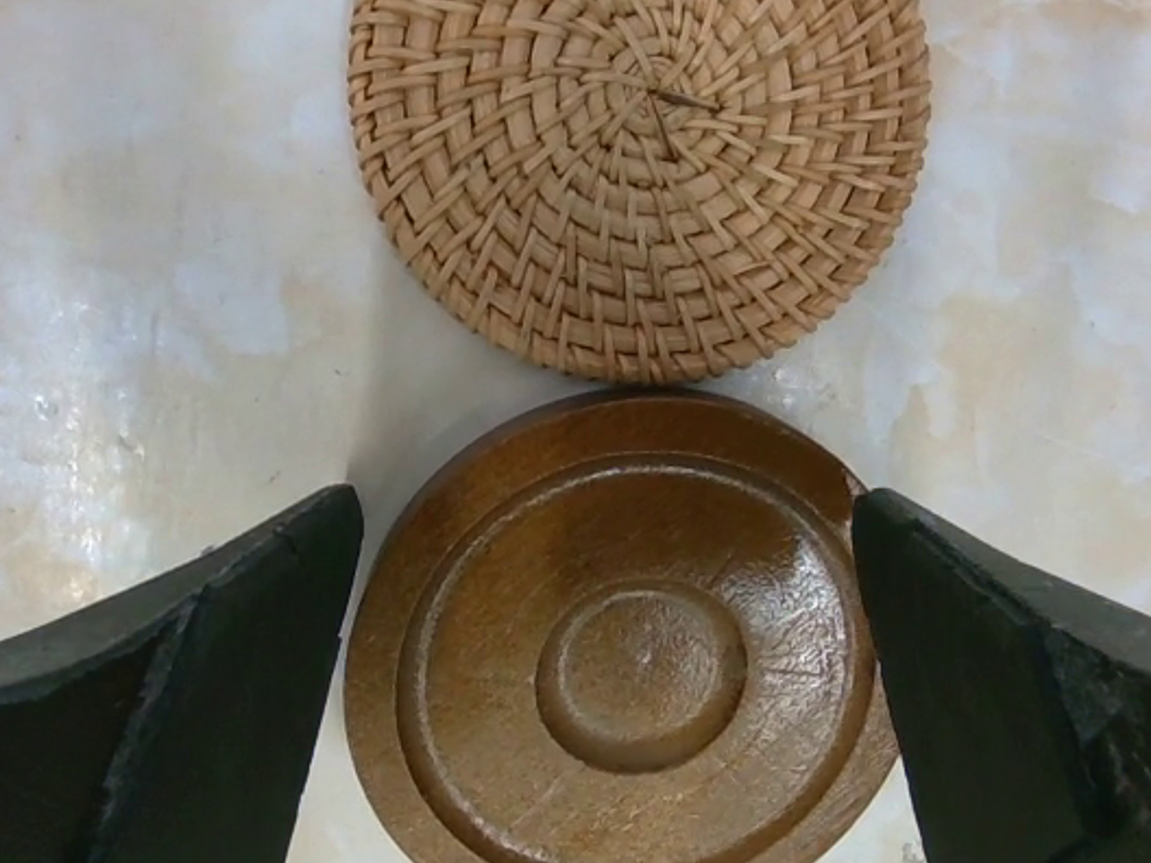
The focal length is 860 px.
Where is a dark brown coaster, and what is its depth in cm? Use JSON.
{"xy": [618, 711], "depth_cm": 16.3}
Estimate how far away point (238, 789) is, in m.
0.10
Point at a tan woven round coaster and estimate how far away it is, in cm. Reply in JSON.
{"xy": [641, 94], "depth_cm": 14.3}
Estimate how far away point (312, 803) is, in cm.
16.4
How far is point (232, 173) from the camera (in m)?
0.14
